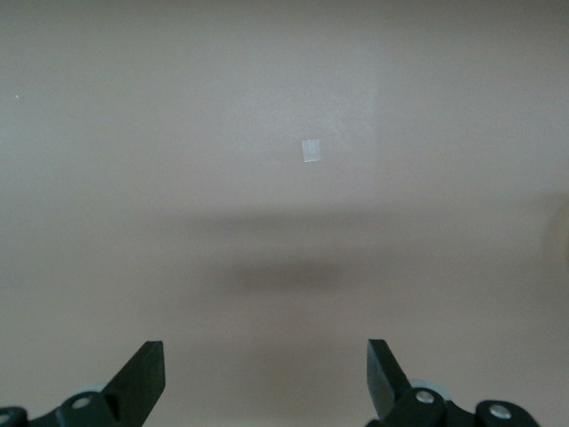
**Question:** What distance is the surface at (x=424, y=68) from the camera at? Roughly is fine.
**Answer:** 47 centimeters

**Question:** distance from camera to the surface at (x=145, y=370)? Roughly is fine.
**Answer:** 13 centimeters

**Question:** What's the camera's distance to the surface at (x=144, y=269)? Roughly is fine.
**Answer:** 52 centimeters

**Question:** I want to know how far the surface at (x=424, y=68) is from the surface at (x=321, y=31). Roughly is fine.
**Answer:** 15 centimeters

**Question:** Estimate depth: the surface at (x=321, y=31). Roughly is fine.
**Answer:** 47 centimeters

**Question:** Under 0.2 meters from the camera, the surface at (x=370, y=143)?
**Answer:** no

